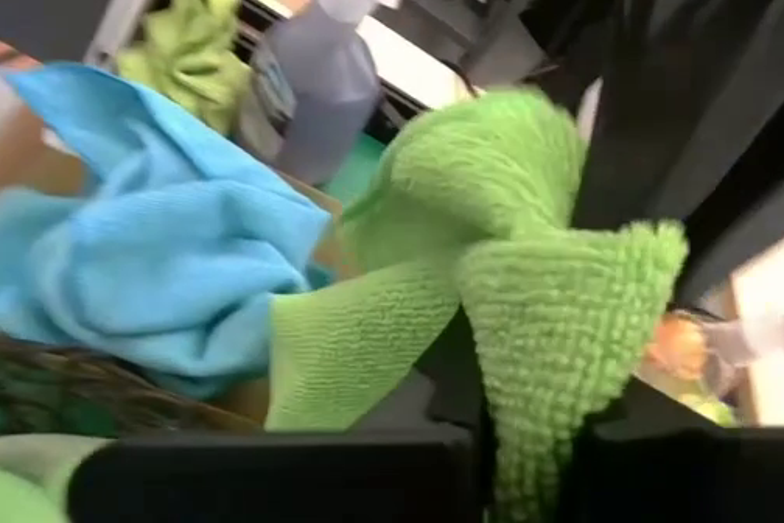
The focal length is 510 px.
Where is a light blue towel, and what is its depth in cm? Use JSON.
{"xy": [136, 270], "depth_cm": 28.7}
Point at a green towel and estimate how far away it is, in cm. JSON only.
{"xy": [181, 61], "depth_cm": 40.6}
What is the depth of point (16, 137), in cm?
33.0
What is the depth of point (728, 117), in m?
0.073
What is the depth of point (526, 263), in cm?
7.5
